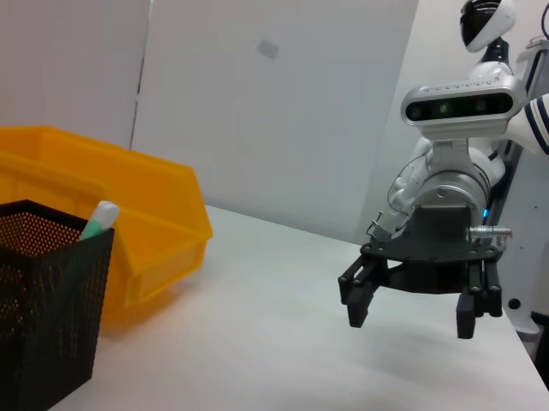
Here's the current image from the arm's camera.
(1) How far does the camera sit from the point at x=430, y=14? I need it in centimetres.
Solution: ~234.3 centimetres
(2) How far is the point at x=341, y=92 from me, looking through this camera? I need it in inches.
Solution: ~32.4 inches
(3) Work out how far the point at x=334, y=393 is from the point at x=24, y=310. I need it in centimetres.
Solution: ~23.9 centimetres
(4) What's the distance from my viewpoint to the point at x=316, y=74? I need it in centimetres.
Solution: ~82.3 centimetres
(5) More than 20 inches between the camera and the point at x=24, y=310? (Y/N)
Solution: N
